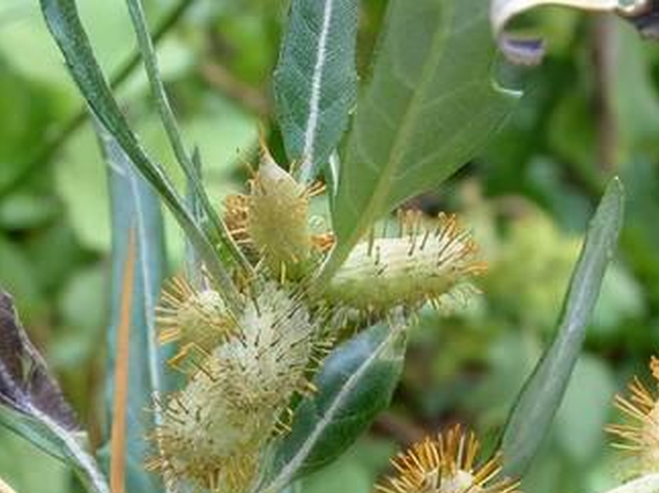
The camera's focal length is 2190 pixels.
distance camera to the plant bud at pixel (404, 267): 14.2 cm
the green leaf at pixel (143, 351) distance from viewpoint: 17.6 cm
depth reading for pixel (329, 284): 14.2 cm
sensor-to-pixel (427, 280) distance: 14.2 cm
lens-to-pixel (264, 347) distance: 13.9 cm
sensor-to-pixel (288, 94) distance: 14.6 cm
